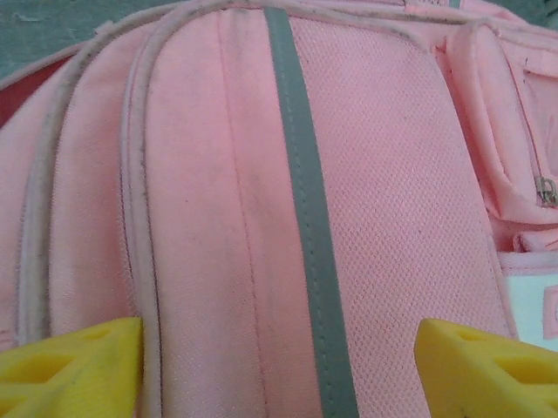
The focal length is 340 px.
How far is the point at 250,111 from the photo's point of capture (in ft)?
0.387

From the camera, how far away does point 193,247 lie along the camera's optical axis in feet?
0.335

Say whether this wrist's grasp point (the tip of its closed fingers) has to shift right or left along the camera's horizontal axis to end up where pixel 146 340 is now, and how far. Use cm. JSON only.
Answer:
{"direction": "left", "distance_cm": 3.7}

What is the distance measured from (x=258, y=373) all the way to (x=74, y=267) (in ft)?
0.207

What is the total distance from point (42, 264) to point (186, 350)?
0.159ft

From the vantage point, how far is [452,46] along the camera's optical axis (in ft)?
0.575

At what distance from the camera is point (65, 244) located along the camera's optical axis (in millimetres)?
101

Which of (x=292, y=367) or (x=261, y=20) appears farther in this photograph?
(x=261, y=20)

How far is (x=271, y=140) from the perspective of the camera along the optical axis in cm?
11.4

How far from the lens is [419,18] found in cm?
16.8

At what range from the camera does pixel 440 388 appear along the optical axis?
0.272 feet

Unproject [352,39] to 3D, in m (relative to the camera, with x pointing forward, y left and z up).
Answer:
(0.142, -0.029, 0.070)

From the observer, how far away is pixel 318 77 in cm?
13.2

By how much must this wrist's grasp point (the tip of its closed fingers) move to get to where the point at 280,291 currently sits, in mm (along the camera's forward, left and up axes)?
(12, 1, 9)

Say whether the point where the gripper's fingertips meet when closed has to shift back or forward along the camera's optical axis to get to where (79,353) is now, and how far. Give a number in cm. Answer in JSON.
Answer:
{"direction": "back", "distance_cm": 2.3}

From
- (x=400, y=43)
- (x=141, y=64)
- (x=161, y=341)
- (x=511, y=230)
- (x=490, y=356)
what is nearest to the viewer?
(x=490, y=356)

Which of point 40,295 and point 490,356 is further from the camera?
point 40,295

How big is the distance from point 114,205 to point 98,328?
1.55 inches

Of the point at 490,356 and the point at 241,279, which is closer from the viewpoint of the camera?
the point at 490,356

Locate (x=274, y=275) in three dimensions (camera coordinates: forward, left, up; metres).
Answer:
(0.107, 0.003, -0.022)

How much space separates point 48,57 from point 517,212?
0.283 meters

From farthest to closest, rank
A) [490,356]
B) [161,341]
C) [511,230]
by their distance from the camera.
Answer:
1. [511,230]
2. [161,341]
3. [490,356]

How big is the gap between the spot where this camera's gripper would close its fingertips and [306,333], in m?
0.012

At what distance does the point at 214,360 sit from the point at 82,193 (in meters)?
0.065

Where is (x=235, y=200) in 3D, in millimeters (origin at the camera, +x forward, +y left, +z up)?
(111, 15, 2)

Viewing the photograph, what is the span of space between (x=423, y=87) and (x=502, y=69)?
6.3 centimetres

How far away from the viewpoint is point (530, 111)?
189 millimetres
